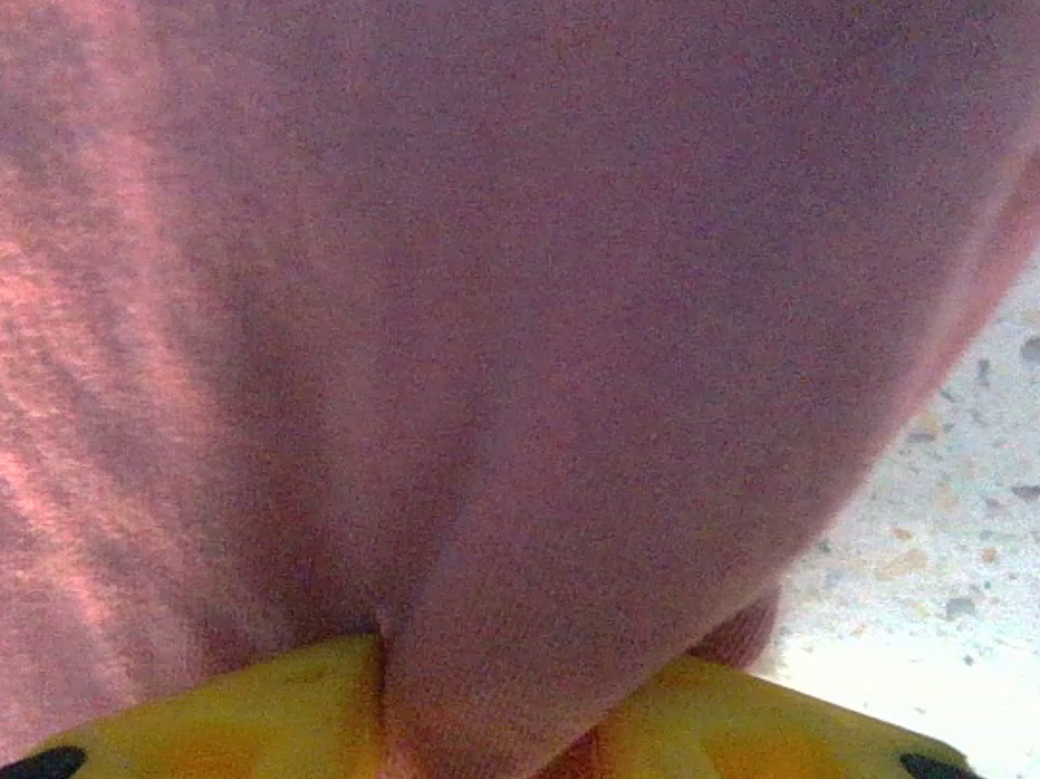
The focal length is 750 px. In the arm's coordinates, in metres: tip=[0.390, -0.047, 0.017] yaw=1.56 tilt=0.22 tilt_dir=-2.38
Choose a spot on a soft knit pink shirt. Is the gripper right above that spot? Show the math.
Soft knit pink shirt: at (463, 302)
Going straight down, the gripper lands at: (487, 676)
Offset right in the picture ≈ -0.003 m
Offset up in the picture ≈ 0.047 m
Picture right, in the arm's axes = (cos(yaw), sin(yaw)) = (cos(1.56), sin(1.56)) = (0.011, 1.000)
Picture up, in the arm's axes = (-sin(yaw), cos(yaw)) = (-1.000, 0.011)
Move = offset right × picture right + offset up × picture up = -0.003 × (0.011, 1.000) + 0.047 × (-1.000, 0.011) = (-0.047, -0.002) m
Goal = tip + move = (0.390, -0.047) + (-0.047, -0.002) = (0.343, -0.049) m
Distance to move = √((-0.047)² + (-0.002)²) = 0.047 m
Lined up (within 0.02 m)? 0.047 ≥ 0.02, so no
